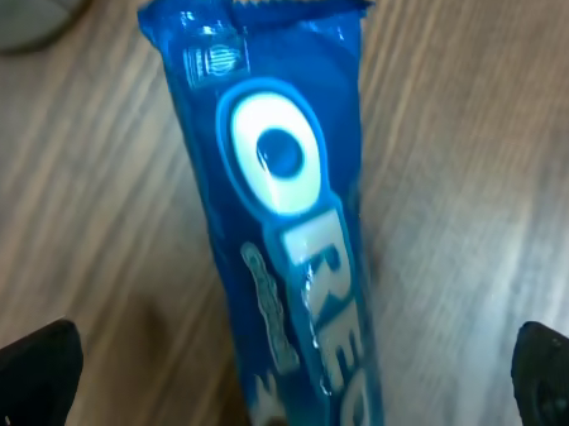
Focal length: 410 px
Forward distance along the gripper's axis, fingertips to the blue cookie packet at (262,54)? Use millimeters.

roughly 32 millimeters

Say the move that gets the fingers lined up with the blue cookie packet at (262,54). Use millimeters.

left by 6 millimeters, up by 60 millimeters

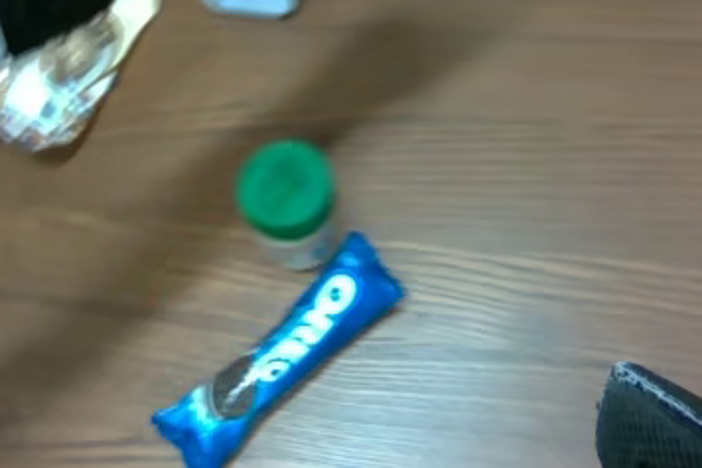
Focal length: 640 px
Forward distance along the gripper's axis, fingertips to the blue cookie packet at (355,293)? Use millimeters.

roughly 284 millimeters

